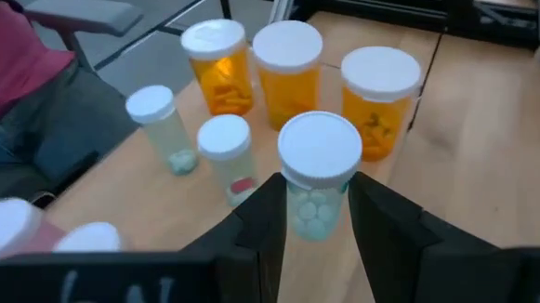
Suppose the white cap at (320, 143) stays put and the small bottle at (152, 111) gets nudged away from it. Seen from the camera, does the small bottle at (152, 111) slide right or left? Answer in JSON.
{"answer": "left"}

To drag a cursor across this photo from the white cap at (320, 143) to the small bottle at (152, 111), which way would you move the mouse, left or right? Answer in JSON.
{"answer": "left"}

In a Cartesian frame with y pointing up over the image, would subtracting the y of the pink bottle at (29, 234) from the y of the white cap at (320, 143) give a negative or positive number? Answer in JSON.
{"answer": "positive"}

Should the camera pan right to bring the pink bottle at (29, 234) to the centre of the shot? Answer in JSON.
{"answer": "no"}

